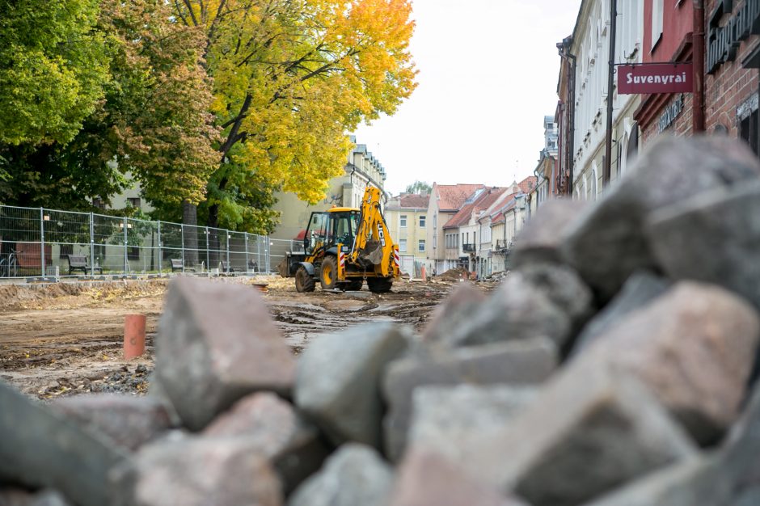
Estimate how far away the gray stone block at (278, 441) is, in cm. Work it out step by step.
Opposite edges: (232, 406), (317, 469)
True span ≈ 29.6 cm
Span in pixels = √((317 - 232)² + (469 - 406)²) = 106 px
Focal length ≈ 800 px
Distance = focal length · true span / span in pixels = 800 · 29.6 / 106 = 223.4 cm
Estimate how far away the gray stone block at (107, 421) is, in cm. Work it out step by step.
Opposite edges: (54, 412), (174, 413)
True span ≈ 36.5 cm
Span in pixels = √((174 - 54)² + (413 - 412)²) = 120 px
Distance = focal length · true span / span in pixels = 800 · 36.5 / 120 = 243.3 cm
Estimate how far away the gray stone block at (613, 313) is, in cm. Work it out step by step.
Opposite edges: (569, 354), (671, 282)
True span ≈ 34.5 cm
Span in pixels = √((671 - 569)² + (354 - 282)²) = 125 px
Distance = focal length · true span / span in pixels = 800 · 34.5 / 125 = 220.8 cm
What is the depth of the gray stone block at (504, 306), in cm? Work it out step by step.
Opposite edges: (450, 333), (570, 333)
True span ≈ 33.8 cm
Span in pixels = 570 - 450 = 120 px
Distance = focal length · true span / span in pixels = 800 · 33.8 / 120 = 225.3 cm
